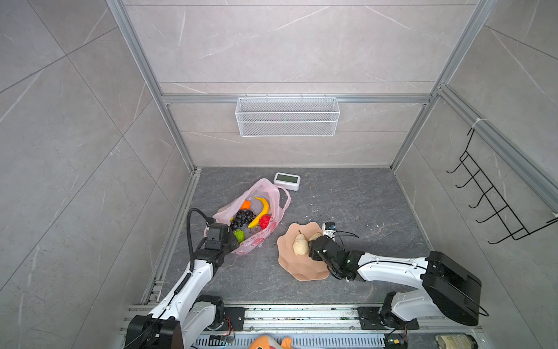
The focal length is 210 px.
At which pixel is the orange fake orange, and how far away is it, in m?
(246, 205), 1.006 m
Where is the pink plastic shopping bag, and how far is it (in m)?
(277, 199), 0.948 m
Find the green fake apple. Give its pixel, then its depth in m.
(240, 234), 0.894 m
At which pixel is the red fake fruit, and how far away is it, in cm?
(263, 220), 93.3 cm
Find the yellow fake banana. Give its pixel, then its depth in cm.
(263, 213), 100.0 cm
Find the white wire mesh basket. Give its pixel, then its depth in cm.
(268, 119), 102.6 cm
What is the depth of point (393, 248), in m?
0.921
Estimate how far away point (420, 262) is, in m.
0.486
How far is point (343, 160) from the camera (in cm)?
123.7
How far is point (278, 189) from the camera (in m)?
0.997
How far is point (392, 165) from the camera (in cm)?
125.4
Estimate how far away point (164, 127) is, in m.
1.007
